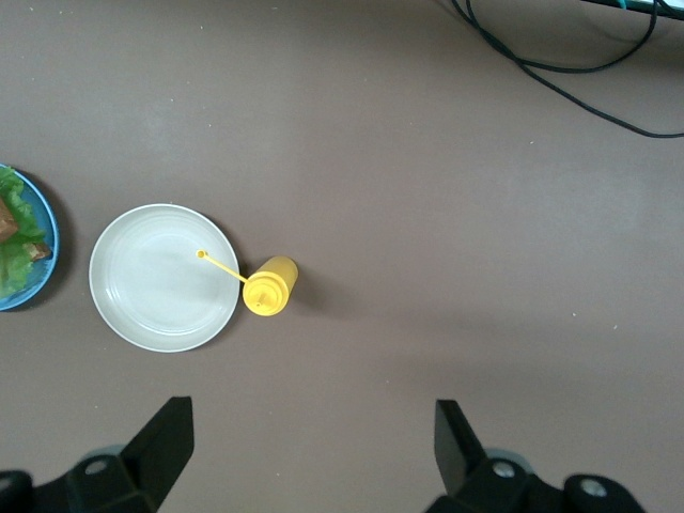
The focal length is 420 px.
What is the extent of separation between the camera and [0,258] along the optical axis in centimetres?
52.5

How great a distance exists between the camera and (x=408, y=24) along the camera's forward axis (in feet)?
1.76

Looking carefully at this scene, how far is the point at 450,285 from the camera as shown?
57.9 centimetres

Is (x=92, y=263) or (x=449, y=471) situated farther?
(x=92, y=263)

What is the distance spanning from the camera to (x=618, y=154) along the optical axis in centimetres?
56.2

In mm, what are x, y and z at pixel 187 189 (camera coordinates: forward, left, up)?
(555, 211, 92)

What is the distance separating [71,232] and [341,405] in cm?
44.6

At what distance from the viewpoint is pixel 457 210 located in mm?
566

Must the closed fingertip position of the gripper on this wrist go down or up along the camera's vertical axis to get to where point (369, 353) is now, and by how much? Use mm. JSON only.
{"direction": "down", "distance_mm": 75}

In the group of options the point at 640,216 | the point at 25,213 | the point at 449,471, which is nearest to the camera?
the point at 449,471

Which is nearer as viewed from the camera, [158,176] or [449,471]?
[449,471]

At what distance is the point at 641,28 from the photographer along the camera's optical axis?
0.54 m

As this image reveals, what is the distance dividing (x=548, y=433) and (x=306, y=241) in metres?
0.46

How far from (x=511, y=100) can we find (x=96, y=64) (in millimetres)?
548

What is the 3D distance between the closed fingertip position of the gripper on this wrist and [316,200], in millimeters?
420

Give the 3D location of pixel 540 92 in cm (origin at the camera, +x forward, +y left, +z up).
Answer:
(55.0, -26.2, 22.2)

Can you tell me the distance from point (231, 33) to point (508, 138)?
0.39 metres

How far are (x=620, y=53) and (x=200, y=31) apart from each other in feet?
1.82

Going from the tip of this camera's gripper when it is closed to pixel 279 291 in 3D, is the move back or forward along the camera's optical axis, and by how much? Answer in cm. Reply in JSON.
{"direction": "forward", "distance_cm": 26.8}

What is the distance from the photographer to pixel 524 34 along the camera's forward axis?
0.54m

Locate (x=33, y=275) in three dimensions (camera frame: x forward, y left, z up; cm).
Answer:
(54.6, 41.5, -2.3)

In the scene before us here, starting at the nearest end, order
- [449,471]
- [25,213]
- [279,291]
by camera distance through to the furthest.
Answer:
[449,471]
[279,291]
[25,213]

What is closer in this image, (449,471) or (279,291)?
(449,471)

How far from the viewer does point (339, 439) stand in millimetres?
602

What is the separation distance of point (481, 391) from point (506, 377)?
0.04m

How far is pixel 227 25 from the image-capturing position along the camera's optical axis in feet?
1.74

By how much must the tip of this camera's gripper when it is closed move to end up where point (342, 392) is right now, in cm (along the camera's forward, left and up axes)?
(43.0, -0.8, -13.4)
